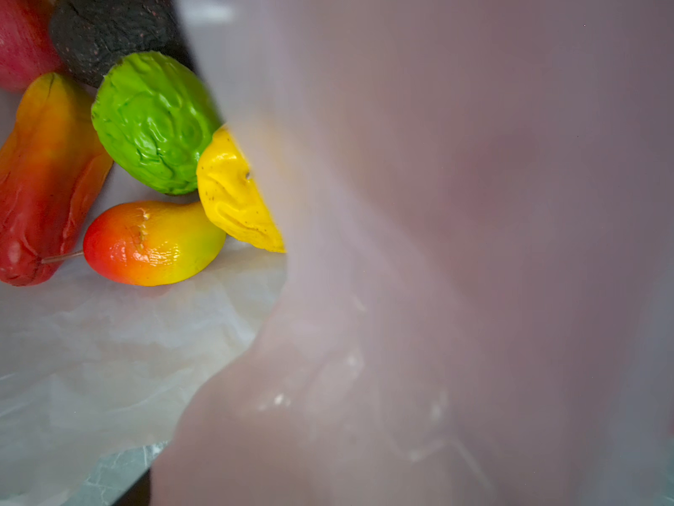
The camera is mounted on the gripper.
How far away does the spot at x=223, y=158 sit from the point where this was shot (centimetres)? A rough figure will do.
13
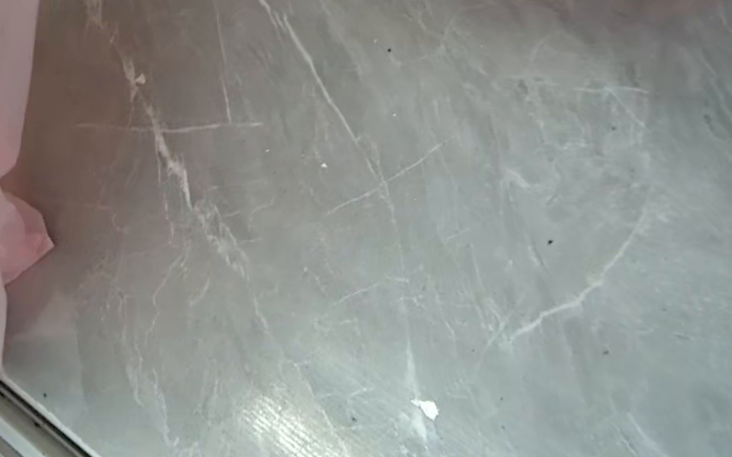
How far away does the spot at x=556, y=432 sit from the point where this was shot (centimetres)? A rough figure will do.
31
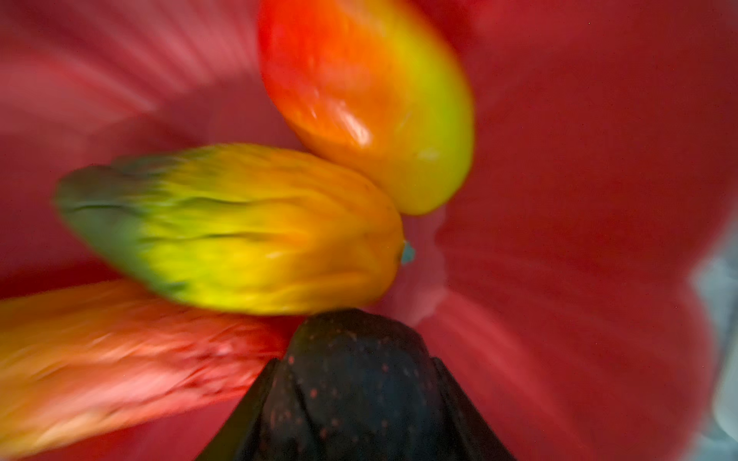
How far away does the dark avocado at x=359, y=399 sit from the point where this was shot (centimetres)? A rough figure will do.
6
